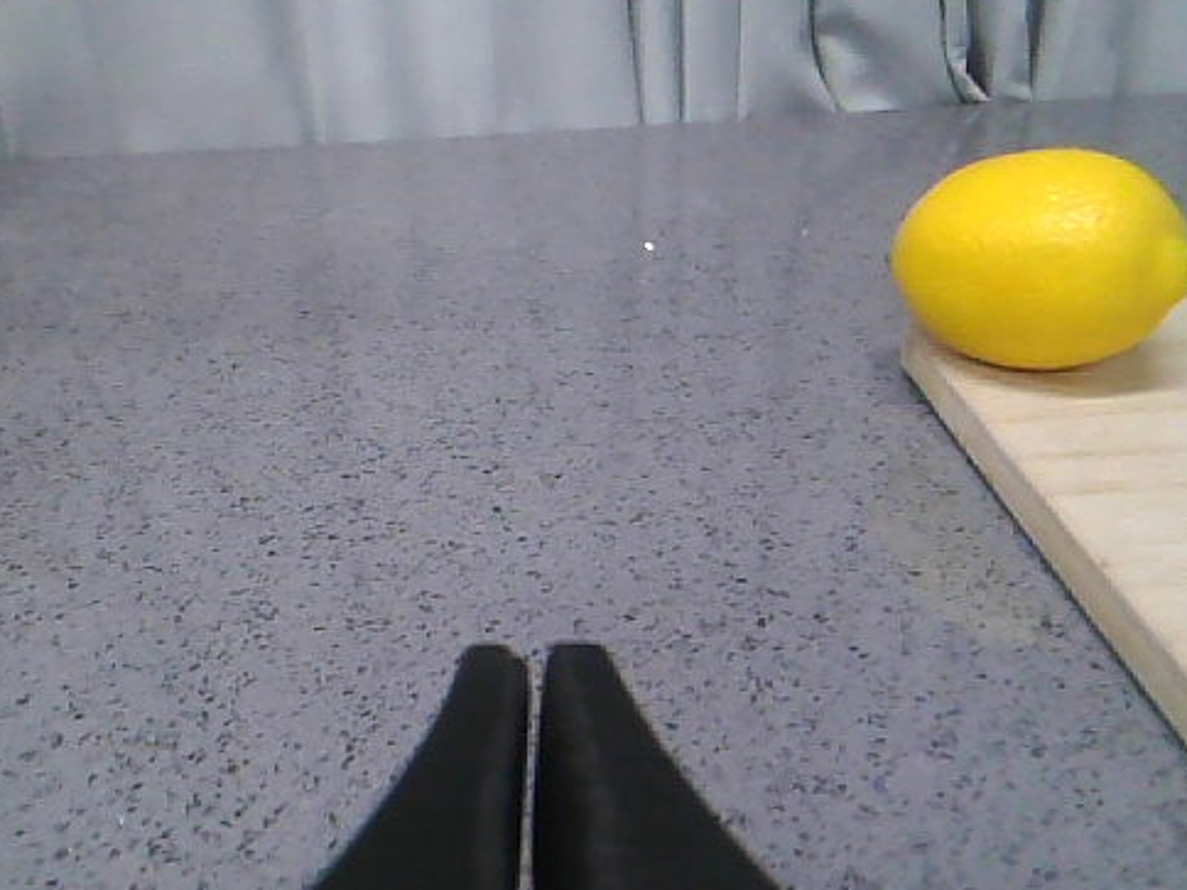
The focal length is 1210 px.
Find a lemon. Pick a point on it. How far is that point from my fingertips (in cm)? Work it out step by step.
Where the fingertips would meet: at (531, 731), depth ≈ 11.6 cm
Lemon: at (1043, 258), depth ≈ 34.2 cm
Ahead = object depth - fingertip depth = 34.2 - 11.6 = 22.6 cm
Right of the fingertips ≈ 14.3 cm
Down from the fingertips ≈ -6.9 cm
Distance = √(ahead² + right² + down²) = √(22.6² + 14.3² + (-6.9)²) = 27.6 cm
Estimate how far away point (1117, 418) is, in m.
0.35
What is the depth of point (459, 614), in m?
0.32
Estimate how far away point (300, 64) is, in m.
0.71
